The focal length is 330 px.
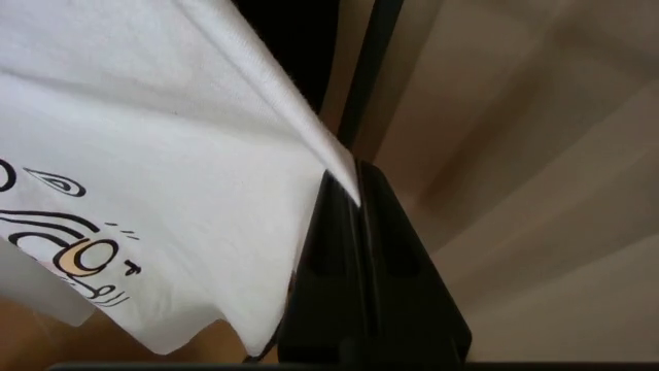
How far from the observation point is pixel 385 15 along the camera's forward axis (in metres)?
0.232
